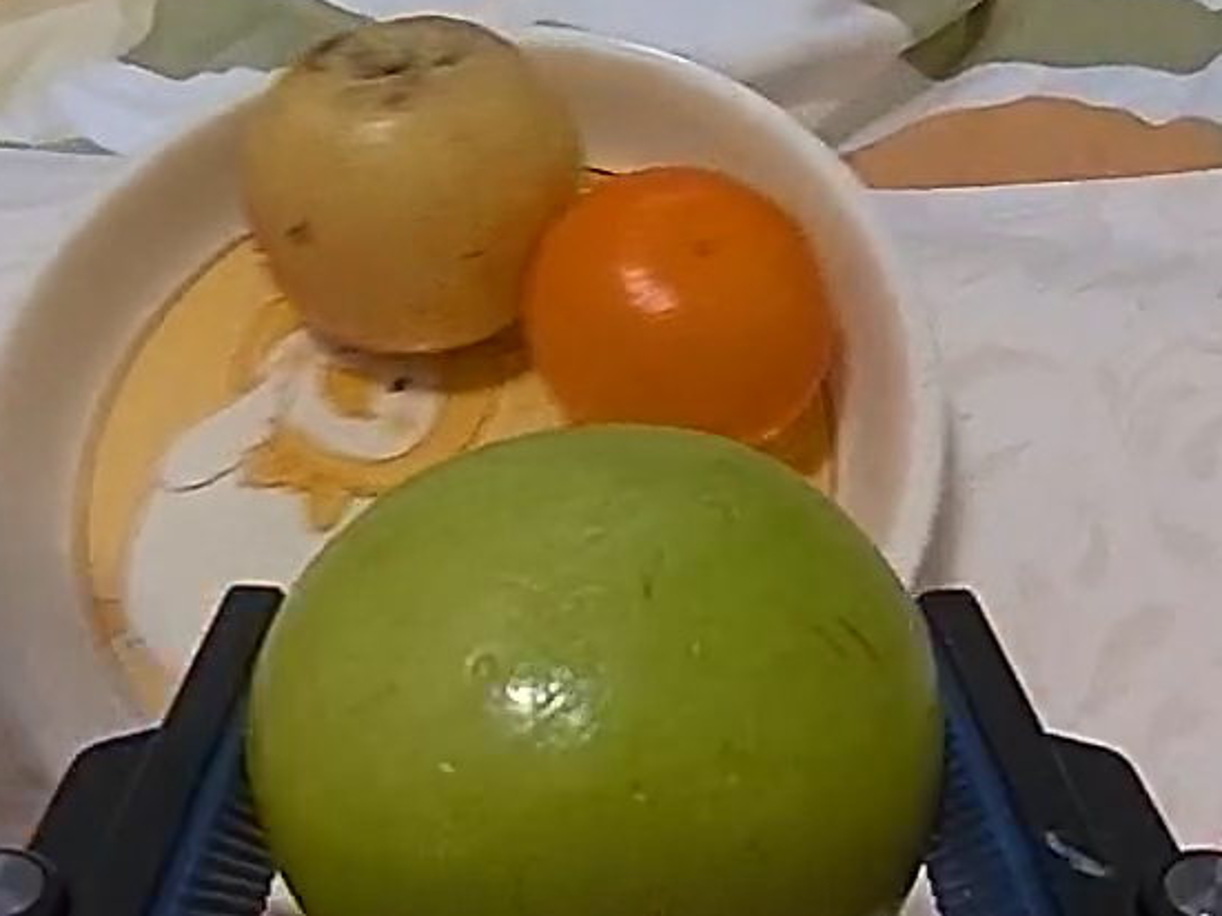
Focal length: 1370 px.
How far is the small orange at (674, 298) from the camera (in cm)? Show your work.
Actual size ≈ 5.8 cm
Edges: (526, 280), (835, 319)
Apparent size = √((835 − 526)² + (319 − 280)²) = 311 px
Distance = focal length × actual size / apparent size = 1370 × 5.8 / 311 = 25.5 cm
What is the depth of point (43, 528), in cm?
27.1
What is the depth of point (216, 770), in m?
0.091
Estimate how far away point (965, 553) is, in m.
0.263
